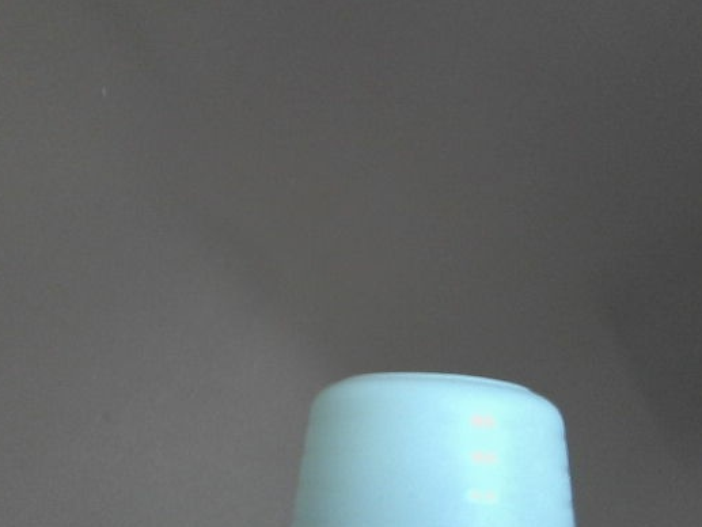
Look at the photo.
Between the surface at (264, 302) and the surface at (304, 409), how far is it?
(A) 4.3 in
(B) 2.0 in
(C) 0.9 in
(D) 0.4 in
B
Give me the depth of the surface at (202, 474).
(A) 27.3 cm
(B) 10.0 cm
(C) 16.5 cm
A
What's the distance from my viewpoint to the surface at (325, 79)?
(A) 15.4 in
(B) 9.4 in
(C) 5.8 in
B
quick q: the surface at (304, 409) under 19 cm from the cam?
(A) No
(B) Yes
A
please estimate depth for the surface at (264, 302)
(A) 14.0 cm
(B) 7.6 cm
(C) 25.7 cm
C
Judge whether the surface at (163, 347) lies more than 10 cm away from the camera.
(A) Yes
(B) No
A
